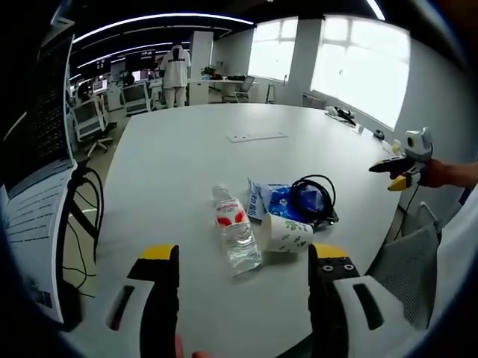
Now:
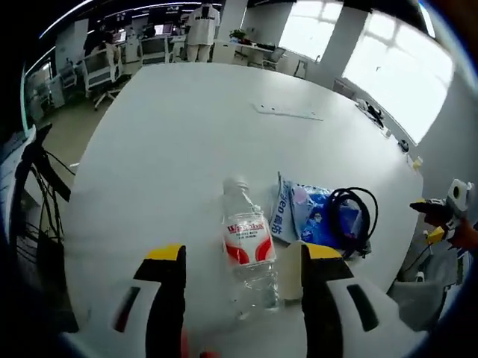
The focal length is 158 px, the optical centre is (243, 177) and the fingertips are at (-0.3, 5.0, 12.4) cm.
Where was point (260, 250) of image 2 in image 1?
[237, 217]
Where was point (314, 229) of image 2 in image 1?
[281, 210]
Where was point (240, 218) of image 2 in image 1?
[222, 203]
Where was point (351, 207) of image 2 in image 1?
[310, 190]
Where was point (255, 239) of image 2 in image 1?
[233, 212]
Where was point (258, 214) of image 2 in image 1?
[234, 200]
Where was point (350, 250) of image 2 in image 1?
[317, 220]
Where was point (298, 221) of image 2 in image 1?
[267, 206]
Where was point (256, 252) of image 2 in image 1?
[234, 218]
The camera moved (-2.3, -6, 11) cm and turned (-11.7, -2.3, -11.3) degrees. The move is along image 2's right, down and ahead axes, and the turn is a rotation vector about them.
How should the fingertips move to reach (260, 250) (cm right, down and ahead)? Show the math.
Match in image 1: (237, 217)
Lens distortion: too large to triangulate
Depth by eye ≈ 14.1 cm
Right of the camera ≈ 1.6 cm
Down from the camera ≈ 7.1 cm
From the fingertips = (right, down, depth) − fingertips = (1.6, 7.1, 14.1) − (-0.3, 5.0, 12.4) = (1.9, 2.1, 1.7) cm
Between the fingers? no
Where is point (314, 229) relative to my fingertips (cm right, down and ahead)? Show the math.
Match in image 1: (281, 210)
Lens distortion: too large to triangulate
Depth by eye ≈ 20.8 cm
Right of the camera ≈ 10.5 cm
Down from the camera ≈ 7.7 cm
From the fingertips = (right, down, depth) − fingertips = (10.5, 7.7, 20.8) − (-0.3, 5.0, 12.4) = (10.8, 2.7, 8.4) cm
Between the fingers? no
